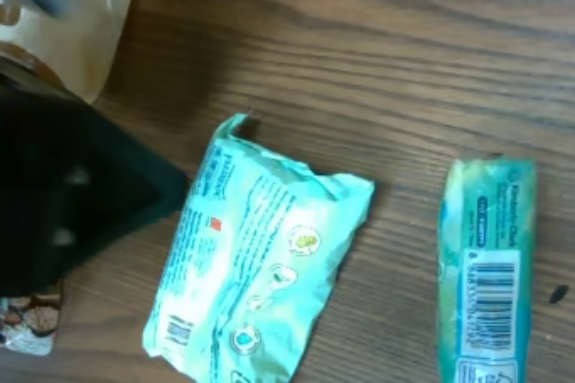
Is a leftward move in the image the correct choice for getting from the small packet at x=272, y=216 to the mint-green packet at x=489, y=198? no
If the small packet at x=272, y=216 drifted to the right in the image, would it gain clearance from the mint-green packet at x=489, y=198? no
